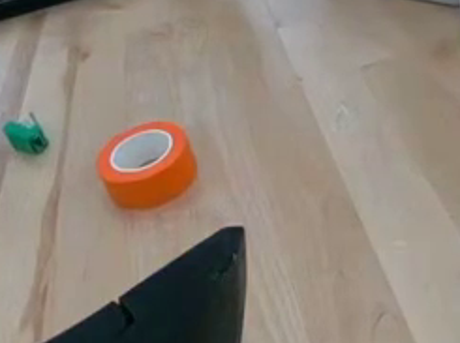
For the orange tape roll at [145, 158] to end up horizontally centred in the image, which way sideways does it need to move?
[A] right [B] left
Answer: [A]
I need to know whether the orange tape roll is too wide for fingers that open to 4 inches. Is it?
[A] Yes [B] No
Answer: [B]
